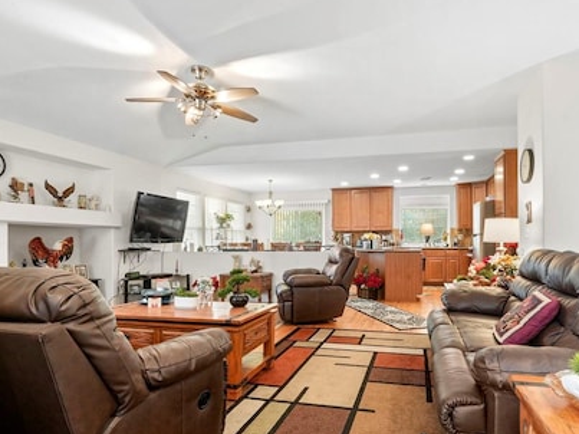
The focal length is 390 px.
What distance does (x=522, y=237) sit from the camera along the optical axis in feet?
13.1

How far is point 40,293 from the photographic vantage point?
1.08 metres

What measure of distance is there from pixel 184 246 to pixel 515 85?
648 cm

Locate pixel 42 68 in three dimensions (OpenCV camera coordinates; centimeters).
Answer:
(-226, -136, 387)

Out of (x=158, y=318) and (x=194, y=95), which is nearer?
(x=158, y=318)

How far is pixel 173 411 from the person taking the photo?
4.78 ft

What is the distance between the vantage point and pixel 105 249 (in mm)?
6126

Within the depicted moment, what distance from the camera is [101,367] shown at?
1.18 m

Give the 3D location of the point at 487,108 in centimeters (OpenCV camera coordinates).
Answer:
(234, -127, 443)

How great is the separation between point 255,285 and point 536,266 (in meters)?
4.07

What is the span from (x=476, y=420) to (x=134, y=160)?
20.4 ft

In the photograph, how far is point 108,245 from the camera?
612cm

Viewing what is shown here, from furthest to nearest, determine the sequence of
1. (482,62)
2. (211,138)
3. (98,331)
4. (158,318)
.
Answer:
(211,138)
(482,62)
(158,318)
(98,331)

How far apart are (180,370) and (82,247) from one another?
559 centimetres

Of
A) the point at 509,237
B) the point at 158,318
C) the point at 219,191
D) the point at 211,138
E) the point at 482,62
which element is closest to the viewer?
the point at 158,318

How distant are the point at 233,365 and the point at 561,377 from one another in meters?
2.01

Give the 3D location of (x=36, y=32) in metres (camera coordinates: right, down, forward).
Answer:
(-1.98, -1.45, 3.34)

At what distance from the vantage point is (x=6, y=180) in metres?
5.04

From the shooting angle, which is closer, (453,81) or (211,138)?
(453,81)

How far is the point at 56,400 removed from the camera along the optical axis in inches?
42.2

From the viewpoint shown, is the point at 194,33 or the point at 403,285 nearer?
the point at 194,33

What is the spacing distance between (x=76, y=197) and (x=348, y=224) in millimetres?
5736

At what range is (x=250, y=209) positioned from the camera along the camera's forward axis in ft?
36.2
